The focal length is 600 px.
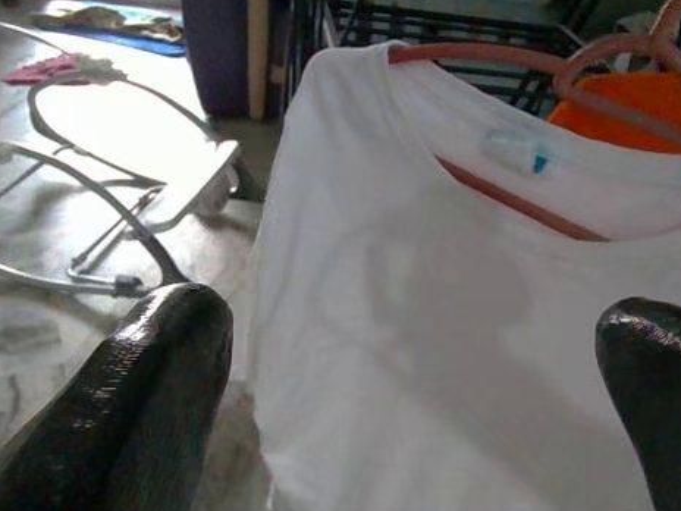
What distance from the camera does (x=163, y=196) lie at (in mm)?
1150

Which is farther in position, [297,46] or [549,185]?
[297,46]

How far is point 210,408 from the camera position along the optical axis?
9.6 cm

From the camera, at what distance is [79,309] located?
1.13 meters

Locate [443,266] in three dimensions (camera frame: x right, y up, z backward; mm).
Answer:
(70, -7, -400)

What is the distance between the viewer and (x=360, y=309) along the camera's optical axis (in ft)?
1.49

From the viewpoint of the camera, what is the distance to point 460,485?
0.47 m

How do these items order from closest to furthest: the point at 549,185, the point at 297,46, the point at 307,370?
1. the point at 549,185
2. the point at 307,370
3. the point at 297,46

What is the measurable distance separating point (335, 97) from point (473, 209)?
0.379ft

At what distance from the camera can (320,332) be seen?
481 mm

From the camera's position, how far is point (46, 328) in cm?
108.8

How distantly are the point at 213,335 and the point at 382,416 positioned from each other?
0.41 m

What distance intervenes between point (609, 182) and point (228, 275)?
1.00 meters

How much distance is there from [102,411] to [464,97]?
321mm

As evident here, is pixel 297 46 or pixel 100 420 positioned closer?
pixel 100 420

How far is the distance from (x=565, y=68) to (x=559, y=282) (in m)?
0.13

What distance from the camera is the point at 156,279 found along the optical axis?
3.865ft

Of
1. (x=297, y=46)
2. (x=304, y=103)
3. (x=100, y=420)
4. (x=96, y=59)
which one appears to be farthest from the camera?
(x=96, y=59)

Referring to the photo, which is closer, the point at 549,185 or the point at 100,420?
the point at 100,420

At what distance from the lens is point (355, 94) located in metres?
0.38

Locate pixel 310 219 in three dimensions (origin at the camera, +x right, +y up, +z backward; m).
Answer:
(-0.022, 0.026, -0.445)

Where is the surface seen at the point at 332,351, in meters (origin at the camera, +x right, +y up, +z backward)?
(-0.006, -0.078, -0.484)

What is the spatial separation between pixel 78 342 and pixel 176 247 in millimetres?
308
